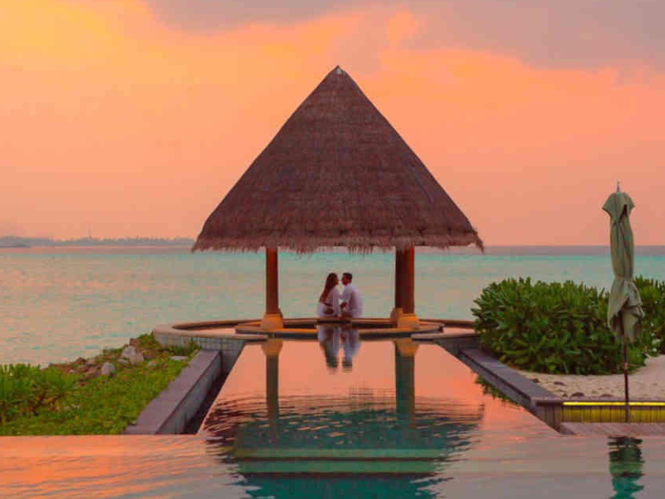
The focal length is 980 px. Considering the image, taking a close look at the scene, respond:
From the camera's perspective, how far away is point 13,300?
6527cm

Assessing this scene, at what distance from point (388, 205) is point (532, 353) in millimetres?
4477

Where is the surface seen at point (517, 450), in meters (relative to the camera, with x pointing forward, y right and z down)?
(7.48, 1.42, 1.54)

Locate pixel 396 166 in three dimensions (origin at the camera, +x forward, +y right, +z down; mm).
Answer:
(17649, 1160, -1503)

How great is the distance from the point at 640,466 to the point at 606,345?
6353 mm

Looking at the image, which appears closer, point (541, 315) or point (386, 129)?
point (541, 315)

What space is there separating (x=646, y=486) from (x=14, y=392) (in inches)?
245

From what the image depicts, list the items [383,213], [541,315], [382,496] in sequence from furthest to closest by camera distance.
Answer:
[383,213] → [541,315] → [382,496]

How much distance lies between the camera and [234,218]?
57.4 ft

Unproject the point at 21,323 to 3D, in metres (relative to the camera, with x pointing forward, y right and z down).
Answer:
(45.66, -14.52, 3.47)

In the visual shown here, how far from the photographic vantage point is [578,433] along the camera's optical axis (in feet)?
28.0

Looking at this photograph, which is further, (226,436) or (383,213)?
(383,213)

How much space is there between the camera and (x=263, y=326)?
56.6ft

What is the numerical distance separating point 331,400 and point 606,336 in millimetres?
4898

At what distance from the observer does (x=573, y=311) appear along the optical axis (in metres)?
13.3

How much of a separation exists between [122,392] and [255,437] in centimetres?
363

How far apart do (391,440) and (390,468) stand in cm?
97

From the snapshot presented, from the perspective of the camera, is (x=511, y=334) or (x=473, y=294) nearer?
(x=511, y=334)

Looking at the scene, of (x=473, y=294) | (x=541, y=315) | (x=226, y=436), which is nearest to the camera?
(x=226, y=436)

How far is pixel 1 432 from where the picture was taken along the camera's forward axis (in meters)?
8.76

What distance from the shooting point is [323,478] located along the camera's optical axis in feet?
21.7

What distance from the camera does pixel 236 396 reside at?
10476mm

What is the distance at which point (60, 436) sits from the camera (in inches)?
323
